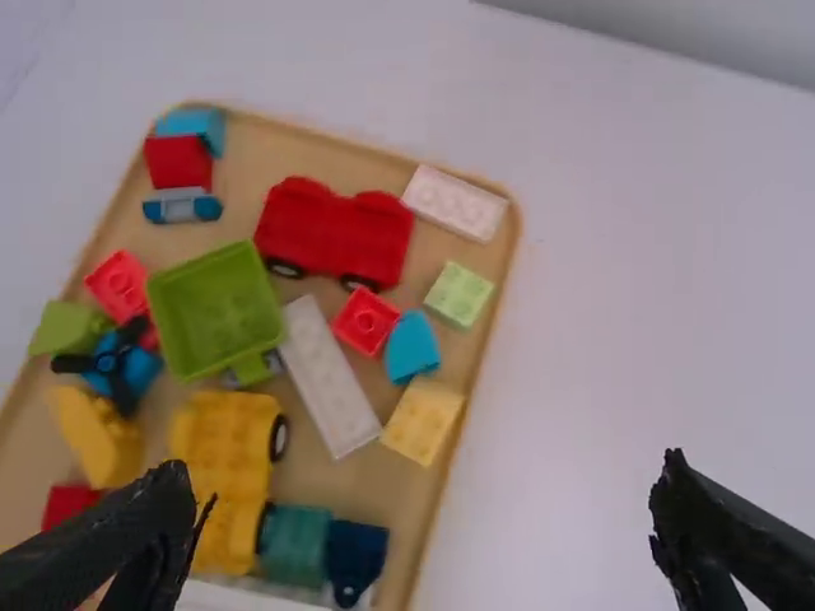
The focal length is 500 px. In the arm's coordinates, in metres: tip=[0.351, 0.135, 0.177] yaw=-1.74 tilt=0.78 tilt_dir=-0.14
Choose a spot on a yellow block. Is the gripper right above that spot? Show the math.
Yellow block: at (420, 425)
Where the gripper would land: (430, 481)
Error right in the picture ≈ -0.005 m
Error up in the picture ≈ 0.031 m
Picture right, in the arm's axes = (cos(yaw), sin(yaw)) = (cos(-1.74), sin(-1.74)) = (-0.168, -0.986)
Picture up, in the arm's axes = (-sin(yaw), cos(yaw)) = (0.986, -0.168)
Move = error right × picture right + error up × picture up = -0.005 × (-0.168, -0.986) + 0.031 × (0.986, -0.168) = (0.031, 0.000) m
New position = tip + move = (0.351, 0.135) + (0.031, 0.000) = (0.382, 0.135) m
Distance to move = √(0.031² + 0.000²) = 0.031 m
Lined up (within 0.02 m)? 0.031 ≥ 0.02, so no
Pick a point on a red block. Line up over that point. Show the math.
Red block: at (363, 325)
Where the gripper would land: (430, 481)
Error right in the picture ≈ -0.039 m
Error up in the picture ≈ 0.089 m
Picture right, in the arm's axes = (cos(yaw), sin(yaw)) = (cos(-1.74), sin(-1.74)) = (-0.168, -0.986)
Picture up, in the arm's axes = (-sin(yaw), cos(yaw)) = (0.986, -0.168)
Move = error right × picture right + error up × picture up = -0.039 × (-0.168, -0.986) + 0.089 × (0.986, -0.168) = (0.094, 0.024) m
New position = tip + move = (0.351, 0.135) + (0.094, 0.024) = (0.445, 0.159) m
Distance to move = √(0.094² + 0.024²) = 0.097 m
Already lined up (within 0.02 m)? 0.097 ≥ 0.02, so no
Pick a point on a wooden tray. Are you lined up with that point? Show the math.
Wooden tray: at (375, 486)
Where the gripper would land: (430, 481)
Error right in the picture ≈ -0.033 m
Error up in the picture ≈ -0.003 m
Picture right, in the arm's axes = (cos(yaw), sin(yaw)) = (cos(-1.74), sin(-1.74)) = (-0.168, -0.986)
Picture up, in the arm's axes = (-sin(yaw), cos(yaw)) = (0.986, -0.168)
Move = error right × picture right + error up × picture up = -0.033 × (-0.168, -0.986) + (-0.003) × (0.986, -0.168) = (0.003, 0.033) m
New position = tip + move = (0.351, 0.135) + (0.003, 0.033) = (0.354, 0.168) m
Distance to move = √(0.003² + 0.033²) = 0.033 m
Lined up (within 0.02 m)? 0.033 ≥ 0.02, so no
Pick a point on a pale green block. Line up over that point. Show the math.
Pale green block: at (460, 293)
Where the gripper would land: (430, 481)
Error right in the picture ≈ 0.020 m
Error up in the picture ≈ 0.109 m
Picture right, in the arm's axes = (cos(yaw), sin(yaw)) = (cos(-1.74), sin(-1.74)) = (-0.168, -0.986)
Picture up, in the arm's axes = (-sin(yaw), cos(yaw)) = (0.986, -0.168)
Move = error right × picture right + error up × picture up = 0.020 × (-0.168, -0.986) + 0.109 × (0.986, -0.168) = (0.104, -0.038) m
New position = tip + move = (0.351, 0.135) + (0.104, -0.038) = (0.455, 0.097) m
Distance to move = √(0.104² + (-0.038)²) = 0.111 m
Already lined up (within 0.02 m)? 0.111 ≥ 0.02, so no
